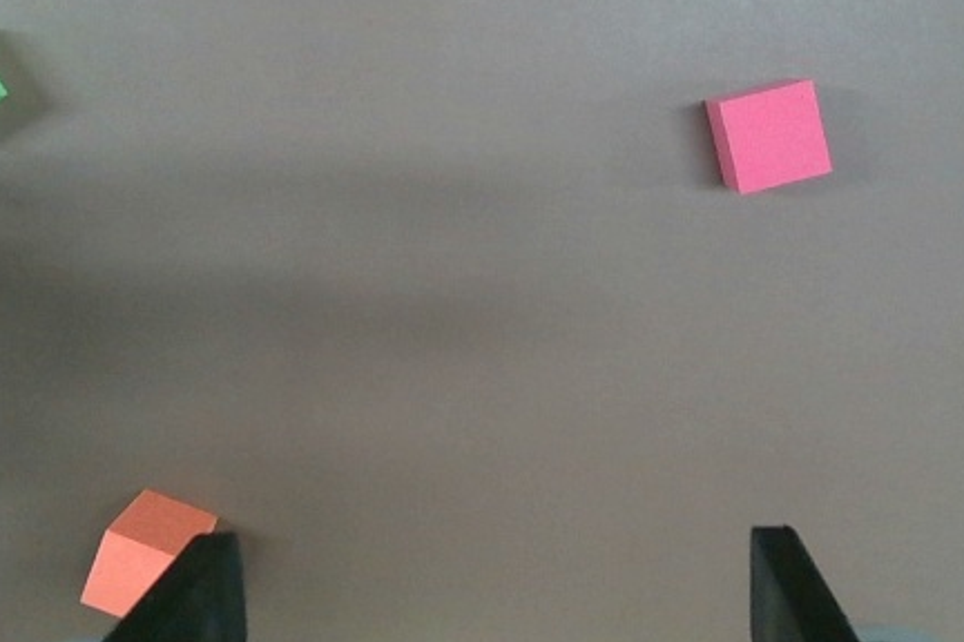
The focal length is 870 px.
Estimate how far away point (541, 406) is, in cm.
63.6
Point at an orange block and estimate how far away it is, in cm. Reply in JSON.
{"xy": [146, 536], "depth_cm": 61.1}
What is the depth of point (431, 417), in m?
0.64
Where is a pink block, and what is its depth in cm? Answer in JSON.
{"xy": [766, 128], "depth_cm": 54.2}
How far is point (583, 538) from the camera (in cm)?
65.6
